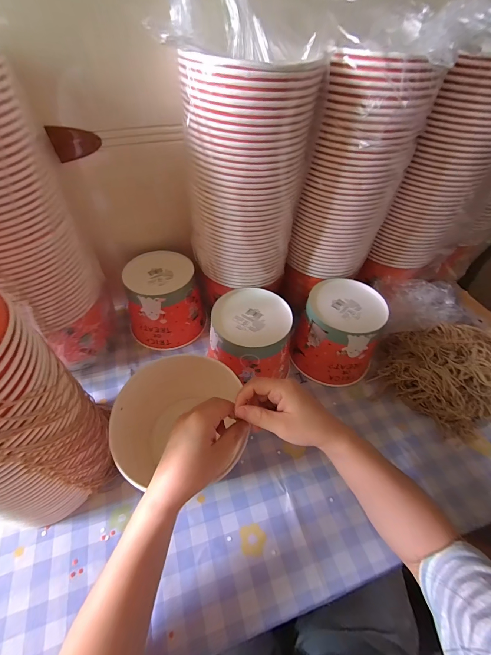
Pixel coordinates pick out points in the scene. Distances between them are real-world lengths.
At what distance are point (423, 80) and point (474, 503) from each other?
56.1 cm

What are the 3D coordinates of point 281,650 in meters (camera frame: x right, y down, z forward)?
(0.055, 0.500, 0.451)

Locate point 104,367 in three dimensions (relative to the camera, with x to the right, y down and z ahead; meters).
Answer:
(-0.269, 0.076, 0.536)

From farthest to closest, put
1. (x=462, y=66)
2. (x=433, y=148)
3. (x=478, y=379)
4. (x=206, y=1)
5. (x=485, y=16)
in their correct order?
(x=478, y=379)
(x=433, y=148)
(x=462, y=66)
(x=206, y=1)
(x=485, y=16)

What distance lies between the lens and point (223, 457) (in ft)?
0.95

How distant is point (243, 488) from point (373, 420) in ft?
0.82

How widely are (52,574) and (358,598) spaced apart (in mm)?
454

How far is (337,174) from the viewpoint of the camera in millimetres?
397

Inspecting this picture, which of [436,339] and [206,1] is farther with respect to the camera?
[436,339]

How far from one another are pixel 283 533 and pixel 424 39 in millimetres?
593

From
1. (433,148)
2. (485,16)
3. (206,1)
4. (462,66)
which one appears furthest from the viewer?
(433,148)

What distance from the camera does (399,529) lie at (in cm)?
33.2

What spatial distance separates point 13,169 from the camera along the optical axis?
28.6cm

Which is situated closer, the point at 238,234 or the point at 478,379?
the point at 238,234

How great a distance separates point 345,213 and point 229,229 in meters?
0.18

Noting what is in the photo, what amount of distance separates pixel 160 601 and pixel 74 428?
225 mm

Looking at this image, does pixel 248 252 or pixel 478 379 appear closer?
pixel 248 252

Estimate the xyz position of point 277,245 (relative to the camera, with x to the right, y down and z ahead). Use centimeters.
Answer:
(5.0, -13.1, 45.4)

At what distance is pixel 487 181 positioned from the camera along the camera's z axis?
45.3 centimetres

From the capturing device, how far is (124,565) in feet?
0.80

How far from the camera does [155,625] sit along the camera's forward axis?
0.32m

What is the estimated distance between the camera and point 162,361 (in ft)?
1.18

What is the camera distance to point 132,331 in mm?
592
